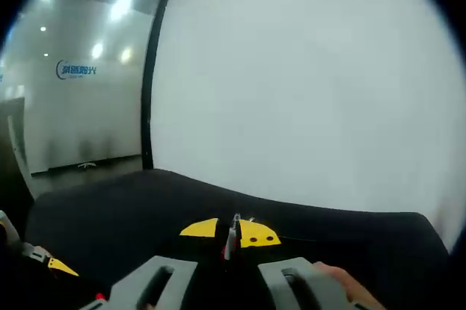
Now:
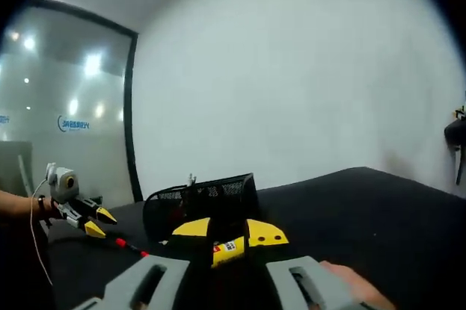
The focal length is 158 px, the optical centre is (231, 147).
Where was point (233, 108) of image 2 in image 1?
[310, 79]
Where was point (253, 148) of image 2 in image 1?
[326, 148]
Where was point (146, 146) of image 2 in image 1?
[166, 101]
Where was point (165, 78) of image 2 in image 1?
[207, 18]
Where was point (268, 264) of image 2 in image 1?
on the gripper
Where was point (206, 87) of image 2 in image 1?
[269, 37]
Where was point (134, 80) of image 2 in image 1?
[164, 21]
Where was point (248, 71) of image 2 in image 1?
[339, 34]
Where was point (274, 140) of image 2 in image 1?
[357, 146]
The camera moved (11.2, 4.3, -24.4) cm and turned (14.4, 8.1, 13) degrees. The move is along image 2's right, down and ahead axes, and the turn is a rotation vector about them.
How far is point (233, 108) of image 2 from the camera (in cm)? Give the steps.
Match in image 1: (310, 79)
Lens distortion: too large to triangulate
Estimated depth ≈ 66.8 cm
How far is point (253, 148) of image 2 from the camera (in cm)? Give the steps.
Match in image 1: (326, 148)
Lens distortion: too large to triangulate
Estimated depth ≈ 63.3 cm
